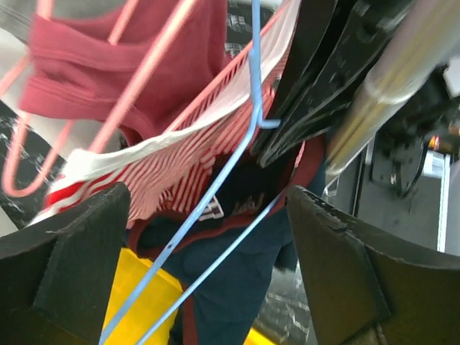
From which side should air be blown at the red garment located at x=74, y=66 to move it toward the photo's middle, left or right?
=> Left
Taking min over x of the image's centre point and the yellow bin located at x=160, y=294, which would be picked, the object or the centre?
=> The object
